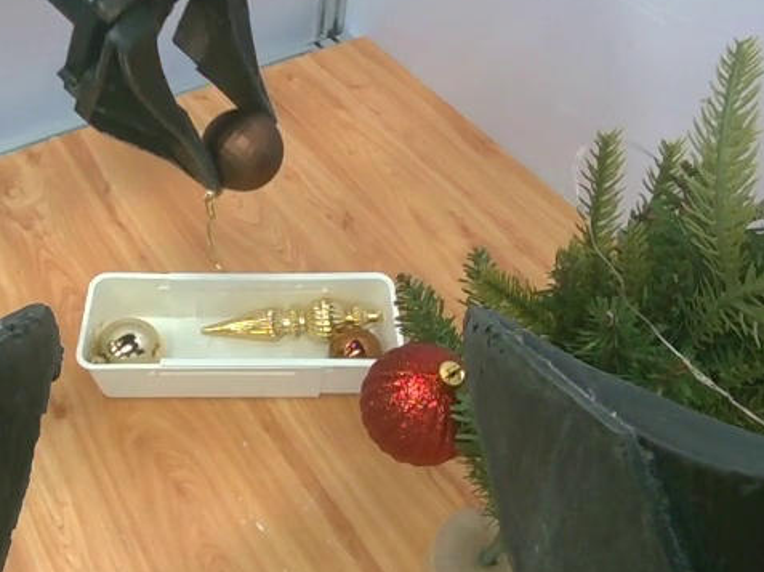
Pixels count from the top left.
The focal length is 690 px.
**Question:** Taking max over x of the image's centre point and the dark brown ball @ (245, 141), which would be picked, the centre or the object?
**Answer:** the centre

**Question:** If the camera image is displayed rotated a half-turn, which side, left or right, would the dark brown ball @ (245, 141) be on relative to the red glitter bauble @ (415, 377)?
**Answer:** right

